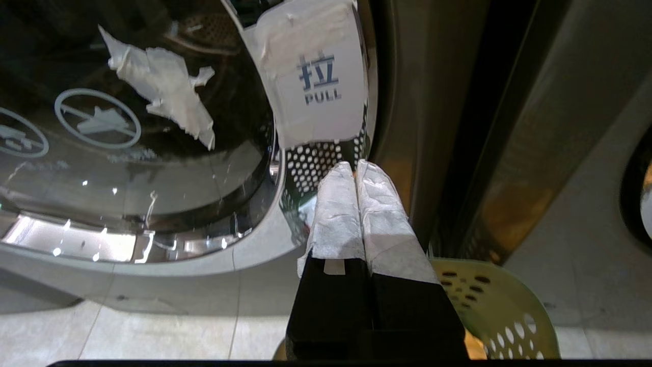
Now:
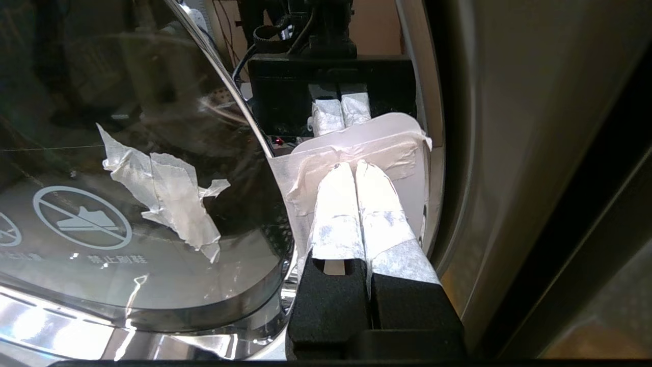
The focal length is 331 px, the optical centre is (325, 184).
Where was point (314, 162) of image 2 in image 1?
[275, 30]
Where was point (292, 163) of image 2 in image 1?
[258, 32]
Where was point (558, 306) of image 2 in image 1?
[483, 145]
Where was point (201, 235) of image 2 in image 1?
[197, 122]
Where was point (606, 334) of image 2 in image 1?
[513, 156]
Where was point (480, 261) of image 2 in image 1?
[414, 107]
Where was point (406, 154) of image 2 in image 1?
[341, 15]
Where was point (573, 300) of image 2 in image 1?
[491, 136]
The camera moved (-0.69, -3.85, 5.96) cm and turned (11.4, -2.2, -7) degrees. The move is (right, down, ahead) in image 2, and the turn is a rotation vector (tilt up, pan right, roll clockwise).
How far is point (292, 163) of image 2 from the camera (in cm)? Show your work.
In image 1: (258, 32)
Lens distortion: small
Without the rotation = (258, 32) rotated by (-11.4, 2.2, 7) degrees = (289, 101)
Shift in y = 101 − 163 = -62 px
Pixels from centre = 101 − 184 = -83 px
Depth = (focal length × move down − pixels from centre × move ahead) / shift = (331 × (-3.85) − (-83) × 5.96) / (-62) = (-1274.35 − (-494.68)) / (-62) = -779.67 / (-62) = 12.6 cm
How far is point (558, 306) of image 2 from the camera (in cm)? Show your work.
In image 1: (483, 145)
Lens distortion: small
Without the rotation = (483, 145) rotated by (-11.4, 2.2, 7) degrees = (499, 232)
Shift in y = 232 − 306 = -74 px
Pixels from centre = 232 − 184 = 48 px
Depth = (focal length × move down − pixels from centre × move ahead) / shift = (331 × (-3.85) − 48 × 5.96) / (-74) = (-1274.35 − 286.08) / (-74) = -1560.43 / (-74) = 21.1 cm
